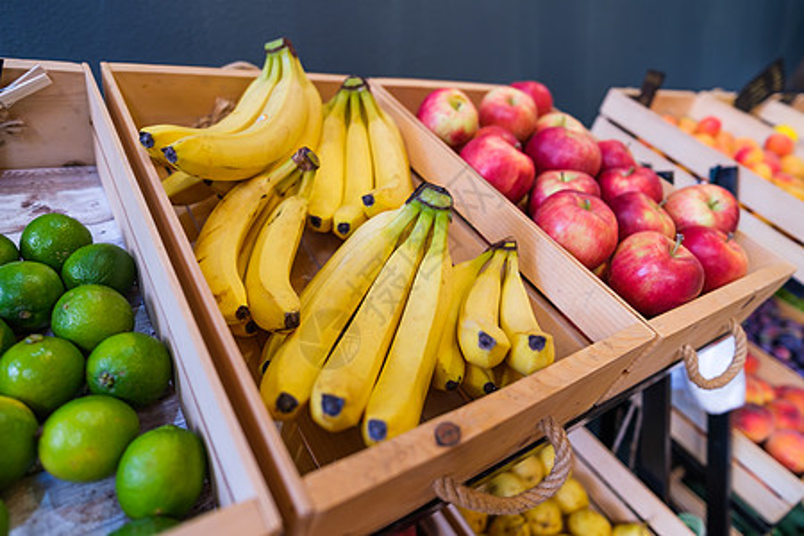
### How wide should I open the fingers to get around the green lime at (86, 438) in centimetres? Round it. Don't use digits.
Five centimetres.

### Not the length, the width: how wide is the red apple at (654, 272) in centimetres? Round it. Don't use digits.
Eight centimetres.

### Jaw opening for the banana at (413, 345) in centimetres? Round it. Don't use digits.
Three centimetres.

### checking depth order, the banana at (413, 345) or the red apple at (654, 272) nearer the camera?
The banana.

### Camera distance of the green lime at (86, 438) in centimetres? Round it. Don't use digits.
Thirty-three centimetres.

